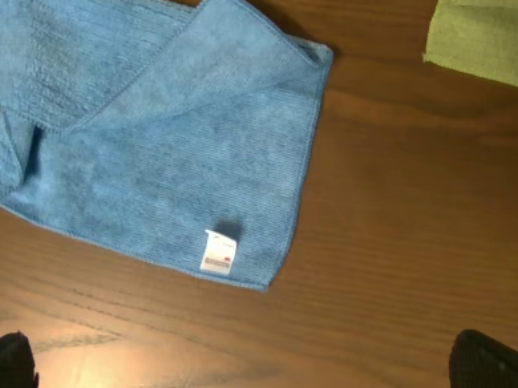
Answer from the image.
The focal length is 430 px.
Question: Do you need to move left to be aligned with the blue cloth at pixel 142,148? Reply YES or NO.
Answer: YES

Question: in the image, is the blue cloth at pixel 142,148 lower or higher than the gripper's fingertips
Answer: higher

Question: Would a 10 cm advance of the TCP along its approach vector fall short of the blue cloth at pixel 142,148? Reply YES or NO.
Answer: YES

